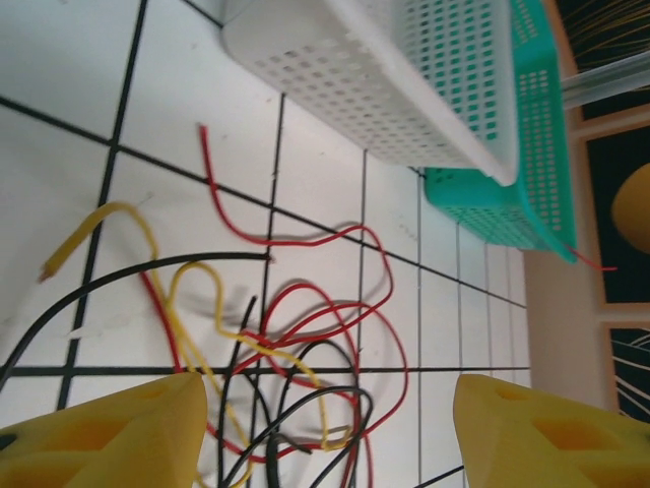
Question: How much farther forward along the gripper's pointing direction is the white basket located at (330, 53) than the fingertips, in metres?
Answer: 0.156 m

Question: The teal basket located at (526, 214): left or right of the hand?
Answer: Right

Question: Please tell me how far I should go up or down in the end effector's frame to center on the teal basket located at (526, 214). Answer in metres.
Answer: 0.058 m down

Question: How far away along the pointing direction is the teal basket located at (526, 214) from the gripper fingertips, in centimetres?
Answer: 25.7 cm

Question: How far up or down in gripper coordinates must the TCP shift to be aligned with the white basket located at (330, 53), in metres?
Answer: 0.070 m up

